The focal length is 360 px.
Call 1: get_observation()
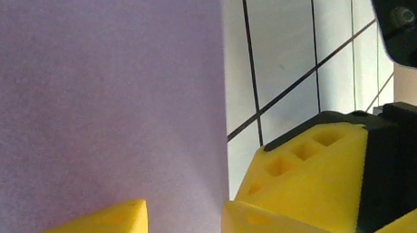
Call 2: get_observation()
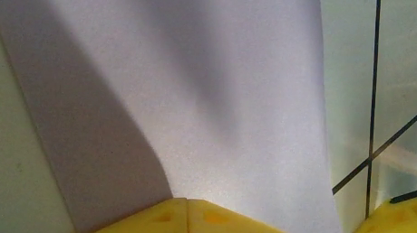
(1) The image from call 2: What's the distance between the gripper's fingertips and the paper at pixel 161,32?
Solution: 5 cm.
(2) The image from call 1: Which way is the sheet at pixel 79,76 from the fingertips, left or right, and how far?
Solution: Left 4 cm.
